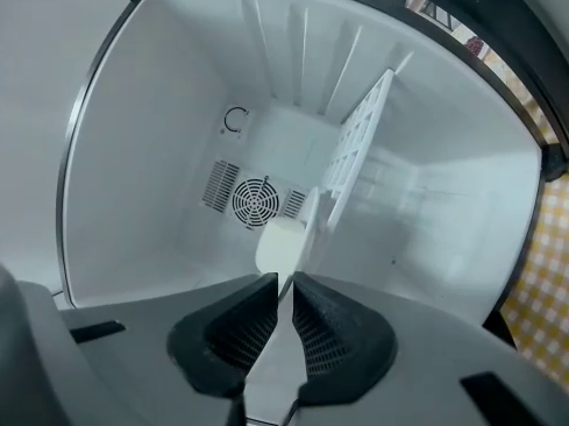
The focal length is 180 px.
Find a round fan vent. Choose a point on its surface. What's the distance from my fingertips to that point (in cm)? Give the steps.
Where the fingertips would meet: pixel (273, 270), depth ≈ 10.7 cm
Round fan vent: pixel (255, 201), depth ≈ 29.2 cm
Forward = object depth − fingertip depth = 29.2 − 10.7 = 18.5 cm
Right of the fingertips ≈ -4.1 cm
Down from the fingertips ≈ -2.9 cm
Distance = √(forward² + right² + down²) = √(18.5² + (-4.1)² + (-2.9)²) = 19.2 cm
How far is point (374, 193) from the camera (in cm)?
28.5
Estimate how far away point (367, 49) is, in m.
0.11
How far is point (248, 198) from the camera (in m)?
0.29
